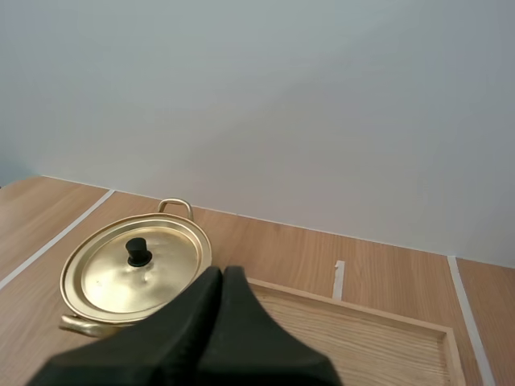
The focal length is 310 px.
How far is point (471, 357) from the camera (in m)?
0.350
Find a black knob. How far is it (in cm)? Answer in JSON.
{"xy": [140, 255], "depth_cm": 35.3}
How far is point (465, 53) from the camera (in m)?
0.331
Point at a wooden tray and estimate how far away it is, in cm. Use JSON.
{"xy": [374, 347], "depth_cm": 35.0}
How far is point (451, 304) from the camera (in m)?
0.406
